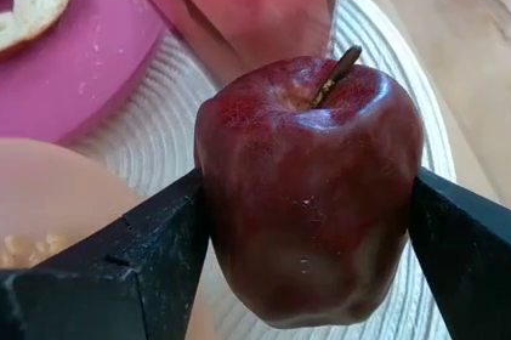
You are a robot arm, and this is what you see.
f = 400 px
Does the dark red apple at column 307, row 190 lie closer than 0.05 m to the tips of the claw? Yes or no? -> yes
